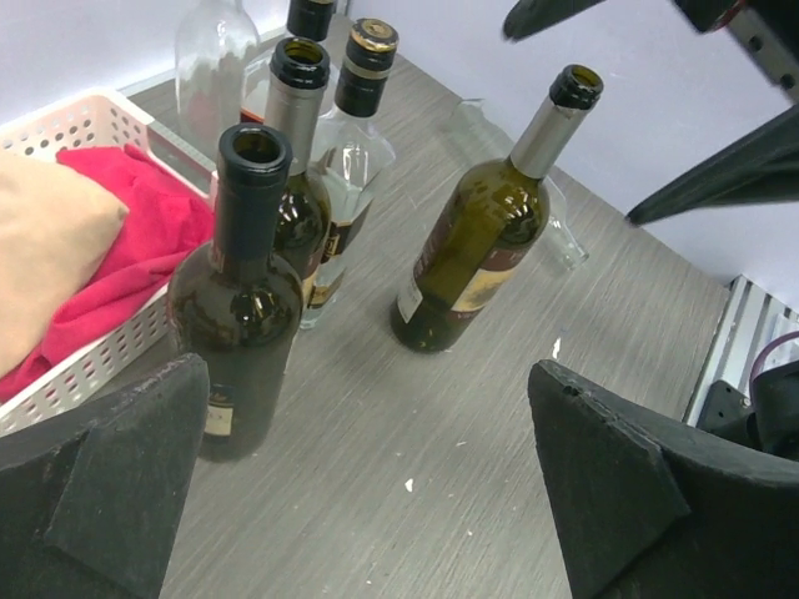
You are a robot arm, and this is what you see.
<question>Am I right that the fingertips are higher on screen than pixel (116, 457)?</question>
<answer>yes</answer>
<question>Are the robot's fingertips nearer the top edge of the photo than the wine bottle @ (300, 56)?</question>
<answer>no</answer>
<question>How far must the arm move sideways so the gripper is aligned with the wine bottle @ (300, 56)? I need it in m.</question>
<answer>0.035 m to the left</answer>
